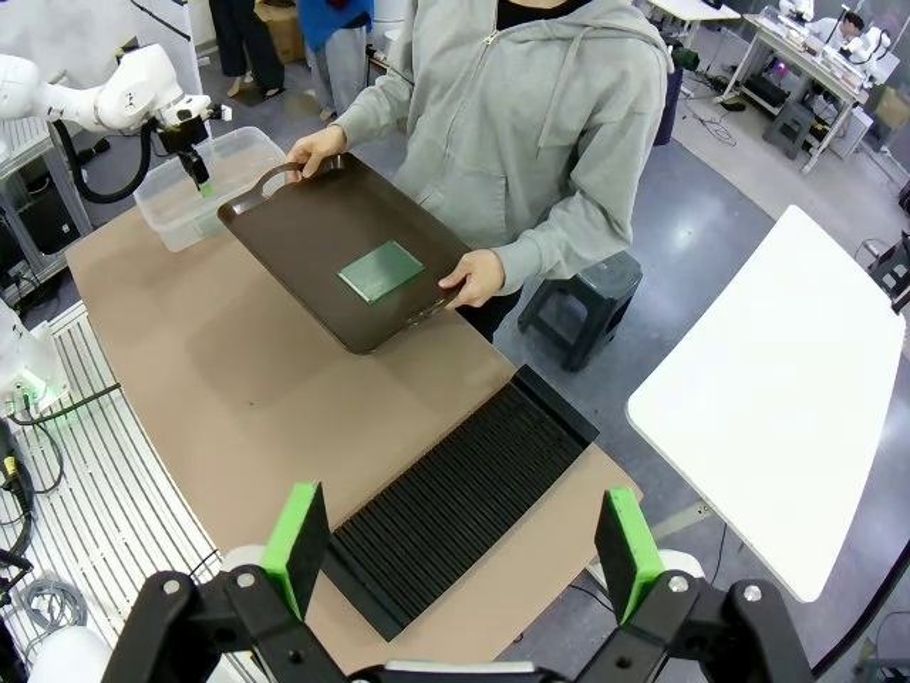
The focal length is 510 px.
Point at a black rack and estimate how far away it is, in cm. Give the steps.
Pixel: (462, 498)
Edges: (420, 459), (496, 541)
Span in pixels = √((496 - 420)² + (541 - 459)²) = 112 px
Actual span ≈ 17.6 cm
Distance from the camera = focal length · actual span / span in pixels = 510 · 17.6 / 112 = 80.1 cm
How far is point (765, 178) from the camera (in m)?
3.086
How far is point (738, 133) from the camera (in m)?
3.354
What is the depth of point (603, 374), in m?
2.017
